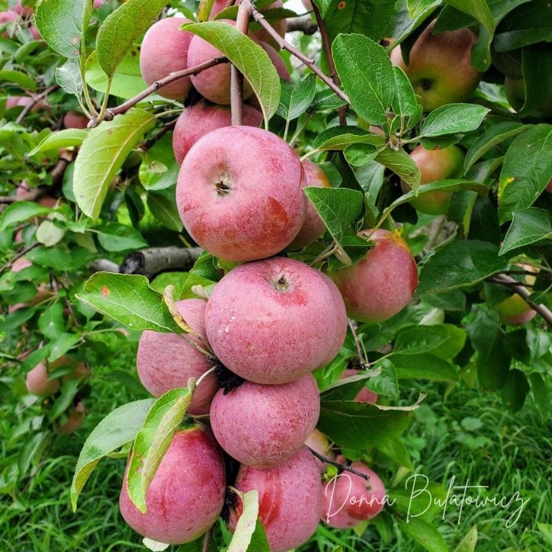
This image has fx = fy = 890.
Prompt: How broad is the unripe apple at (272, 320)?
Response: Approximately 7.6 cm.

Prompt: Say the depth of the unripe apple at (272, 320).
Response: Approximately 47.9 cm.

Prompt: From this vantage point, how far off is the green leaf at (155, 440)?
Response: Approximately 46.1 cm.

